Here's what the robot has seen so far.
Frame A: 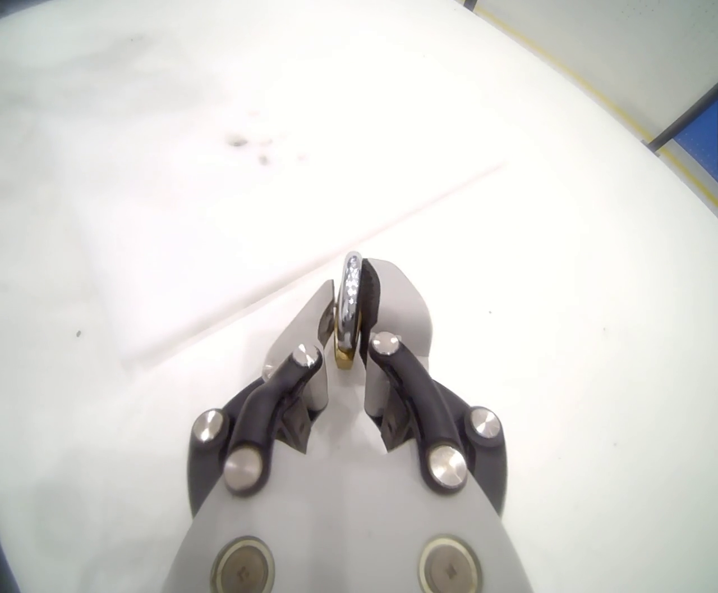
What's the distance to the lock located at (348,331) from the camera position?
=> ~4.1 inches.
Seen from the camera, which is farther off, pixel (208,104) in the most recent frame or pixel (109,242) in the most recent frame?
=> Pixel (208,104) in the most recent frame.
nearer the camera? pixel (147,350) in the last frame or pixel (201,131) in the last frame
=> Pixel (147,350) in the last frame.
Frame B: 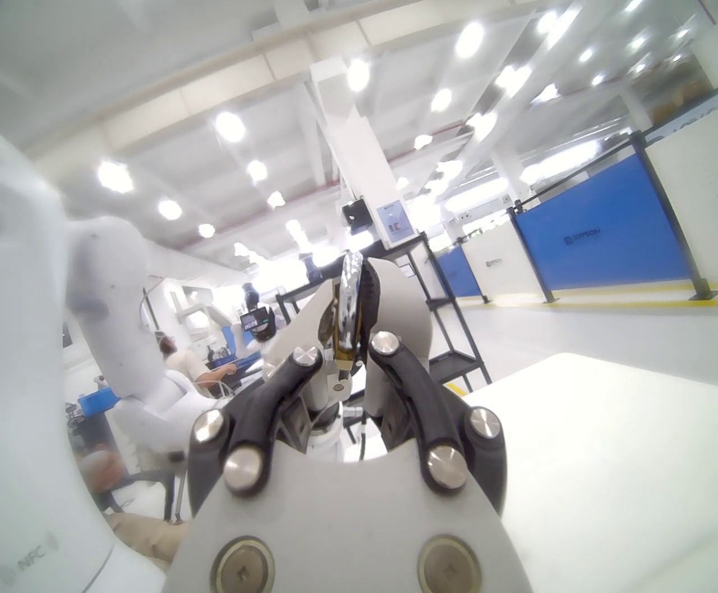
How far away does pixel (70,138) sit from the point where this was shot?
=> ~119.7 inches.
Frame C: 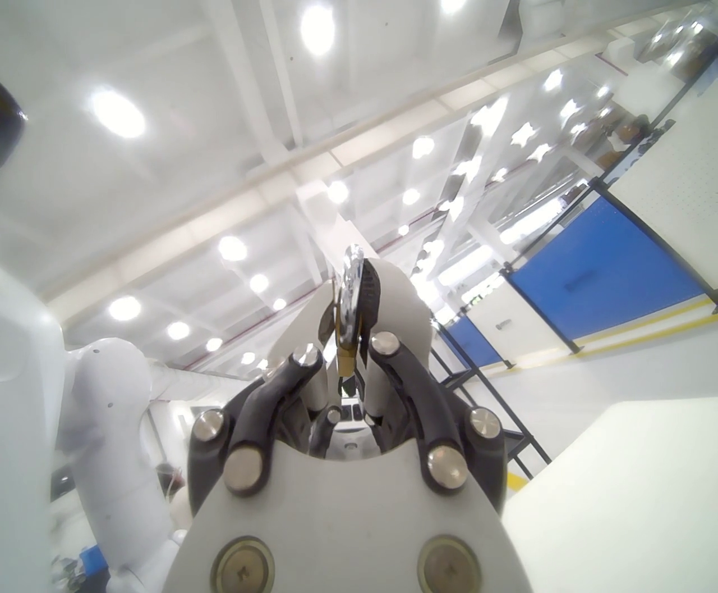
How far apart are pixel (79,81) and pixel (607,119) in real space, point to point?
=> ~327.3 inches.
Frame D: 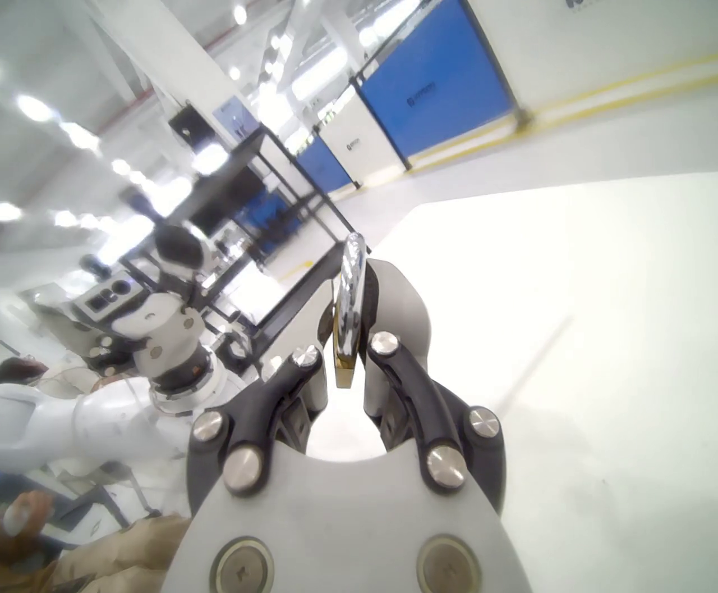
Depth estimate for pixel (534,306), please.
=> ~11.0 inches.
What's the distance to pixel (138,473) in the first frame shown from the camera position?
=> ~4.4 inches.
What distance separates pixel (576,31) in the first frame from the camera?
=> ~54.2 inches.
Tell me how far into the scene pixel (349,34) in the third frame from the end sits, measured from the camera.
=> ~121.9 inches.
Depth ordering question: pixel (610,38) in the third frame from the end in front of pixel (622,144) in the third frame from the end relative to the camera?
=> No.
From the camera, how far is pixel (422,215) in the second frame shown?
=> ~244.2 inches.
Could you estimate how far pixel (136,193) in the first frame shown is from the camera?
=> ~6.6 inches.
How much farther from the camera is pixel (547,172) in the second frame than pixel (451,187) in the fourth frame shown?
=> 132.8 inches.
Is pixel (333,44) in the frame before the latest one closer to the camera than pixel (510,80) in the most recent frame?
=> No.
